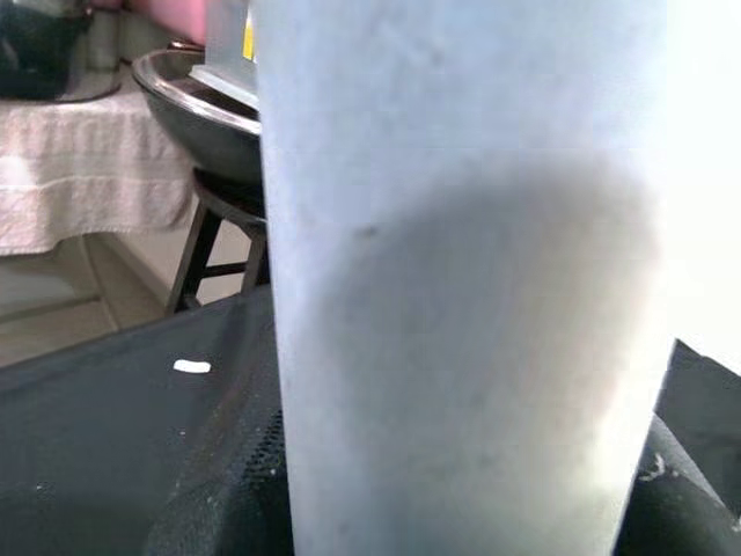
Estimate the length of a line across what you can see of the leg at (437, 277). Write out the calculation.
Real span ≈ 4.3 cm
Opposite edges: (272, 281), (666, 273)
Span in pixels = sqrt((666 - 272)^2 + (281 - 273)^2) = 394 px
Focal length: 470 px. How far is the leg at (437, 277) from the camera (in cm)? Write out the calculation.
Distance from the camera = focal length * real span / span in pixels = 470 * 4.3 / 394 = 5.1 cm
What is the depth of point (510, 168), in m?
0.043
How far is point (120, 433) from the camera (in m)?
0.252
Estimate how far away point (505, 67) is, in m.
0.041
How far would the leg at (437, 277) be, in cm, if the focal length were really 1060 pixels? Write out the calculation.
Distance from the camera = focal length * real span / span in pixels = 1060 * 4.3 / 394 = 11.6 cm
